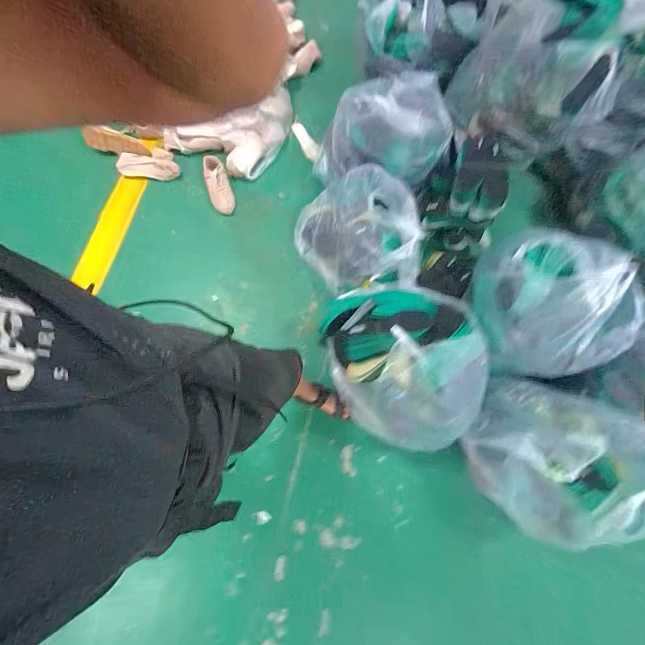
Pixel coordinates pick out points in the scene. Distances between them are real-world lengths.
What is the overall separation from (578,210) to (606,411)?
2.875 feet

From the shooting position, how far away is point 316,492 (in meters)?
1.15

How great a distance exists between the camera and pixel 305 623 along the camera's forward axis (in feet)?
3.34

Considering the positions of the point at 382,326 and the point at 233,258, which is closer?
the point at 382,326

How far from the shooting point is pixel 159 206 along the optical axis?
1.44m

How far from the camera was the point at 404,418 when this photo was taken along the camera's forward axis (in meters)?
0.89

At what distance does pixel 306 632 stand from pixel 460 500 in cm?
68.1

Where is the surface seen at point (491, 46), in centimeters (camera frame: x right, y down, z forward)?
(59.4, -97.2, 113.0)

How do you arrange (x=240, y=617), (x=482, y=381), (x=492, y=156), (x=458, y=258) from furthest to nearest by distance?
(x=458, y=258) > (x=492, y=156) > (x=240, y=617) > (x=482, y=381)

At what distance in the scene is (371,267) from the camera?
1.19m

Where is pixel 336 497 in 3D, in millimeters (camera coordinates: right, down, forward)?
(50, 637, 1144)

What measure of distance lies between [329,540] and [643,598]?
1121 mm

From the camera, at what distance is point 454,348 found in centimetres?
83.4

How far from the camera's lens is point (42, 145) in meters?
1.32

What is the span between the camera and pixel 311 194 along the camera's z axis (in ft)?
4.71

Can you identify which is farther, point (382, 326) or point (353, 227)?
point (353, 227)

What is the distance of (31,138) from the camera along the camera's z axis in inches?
50.67

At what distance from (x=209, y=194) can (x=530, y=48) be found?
1.28 m

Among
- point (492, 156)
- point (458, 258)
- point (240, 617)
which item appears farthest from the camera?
point (458, 258)

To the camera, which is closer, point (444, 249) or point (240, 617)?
point (240, 617)

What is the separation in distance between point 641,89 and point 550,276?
0.99 metres

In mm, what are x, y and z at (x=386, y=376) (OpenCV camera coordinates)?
(176, 150, 880)

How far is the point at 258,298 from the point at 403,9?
1.30 metres
